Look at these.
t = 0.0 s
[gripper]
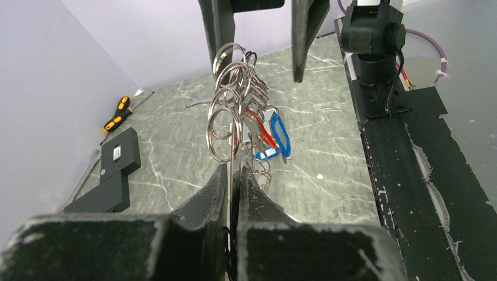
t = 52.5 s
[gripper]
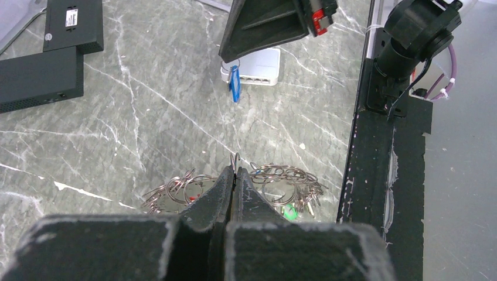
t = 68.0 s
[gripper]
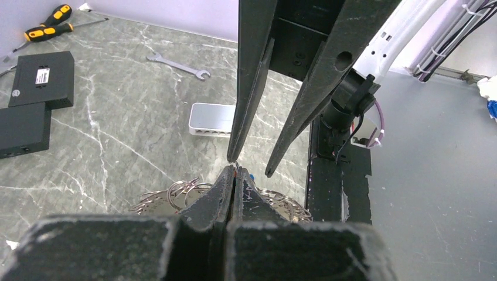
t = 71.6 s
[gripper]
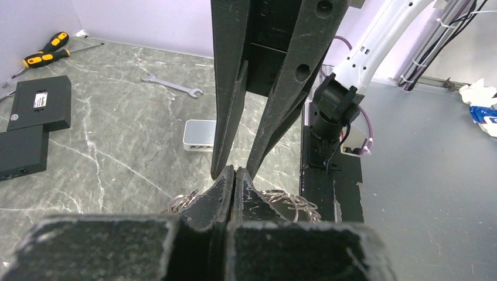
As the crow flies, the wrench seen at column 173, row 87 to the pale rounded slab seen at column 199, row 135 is 0.191 metres.
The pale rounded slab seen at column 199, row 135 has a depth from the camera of 0.532 metres.
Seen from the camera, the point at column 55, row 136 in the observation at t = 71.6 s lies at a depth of 0.518 metres.
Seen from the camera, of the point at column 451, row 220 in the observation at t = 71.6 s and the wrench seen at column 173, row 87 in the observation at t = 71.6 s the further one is the wrench seen at column 173, row 87 in the observation at t = 71.6 s.
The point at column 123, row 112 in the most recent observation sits 0.576 metres from the camera.
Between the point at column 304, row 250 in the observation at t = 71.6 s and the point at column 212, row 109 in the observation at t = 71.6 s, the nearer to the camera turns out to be the point at column 304, row 250 in the observation at t = 71.6 s.
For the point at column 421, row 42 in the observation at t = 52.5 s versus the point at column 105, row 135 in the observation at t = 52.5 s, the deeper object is the point at column 105, row 135 in the observation at t = 52.5 s.
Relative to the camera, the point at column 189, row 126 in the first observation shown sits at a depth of 0.645 metres.
